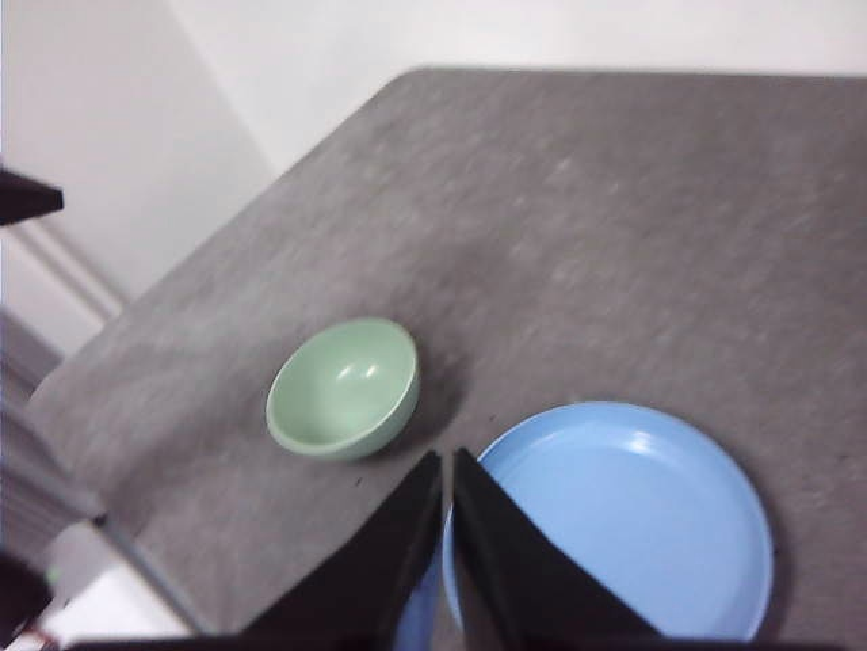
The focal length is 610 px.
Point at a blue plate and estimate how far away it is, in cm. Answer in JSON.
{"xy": [640, 498], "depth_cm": 42.1}
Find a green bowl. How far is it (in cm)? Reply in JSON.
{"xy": [344, 393], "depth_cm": 57.8}
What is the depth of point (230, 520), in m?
0.524
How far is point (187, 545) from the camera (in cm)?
52.0
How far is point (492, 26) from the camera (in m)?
0.892
